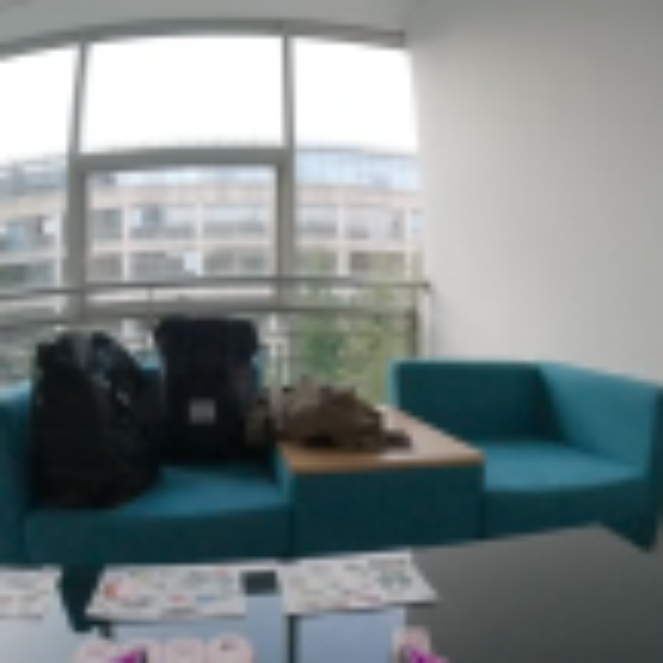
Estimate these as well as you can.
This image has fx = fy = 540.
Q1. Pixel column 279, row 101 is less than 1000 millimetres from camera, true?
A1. nope

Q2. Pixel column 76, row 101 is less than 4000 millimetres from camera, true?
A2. yep

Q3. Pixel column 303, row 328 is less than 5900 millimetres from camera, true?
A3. yep

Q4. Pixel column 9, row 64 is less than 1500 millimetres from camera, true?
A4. nope

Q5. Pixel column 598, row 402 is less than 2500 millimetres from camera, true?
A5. yep

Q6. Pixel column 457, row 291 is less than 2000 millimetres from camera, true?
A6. nope

